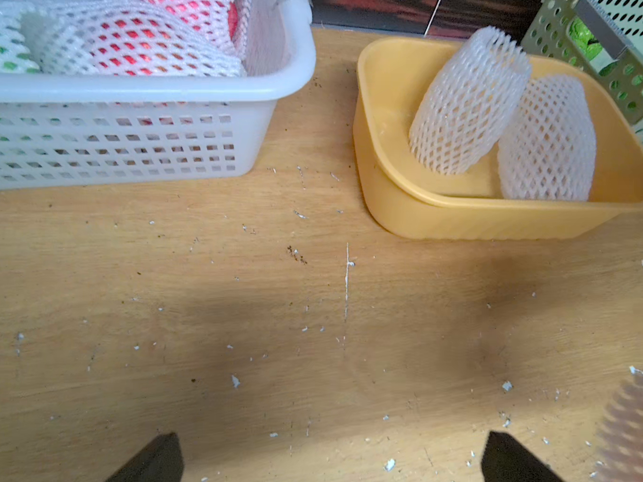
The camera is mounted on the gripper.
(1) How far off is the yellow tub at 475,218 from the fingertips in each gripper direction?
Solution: 10.6cm right, 1.6cm up and 15.6cm forward, gripper frame.
